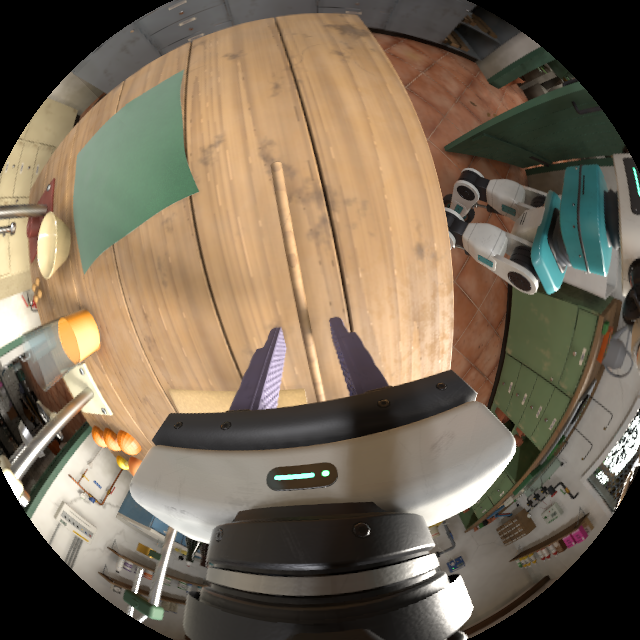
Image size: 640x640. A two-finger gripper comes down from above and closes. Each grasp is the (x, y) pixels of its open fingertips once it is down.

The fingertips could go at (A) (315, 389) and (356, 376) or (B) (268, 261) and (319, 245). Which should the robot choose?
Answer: B

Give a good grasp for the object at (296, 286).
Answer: [[284, 290], [315, 285]]

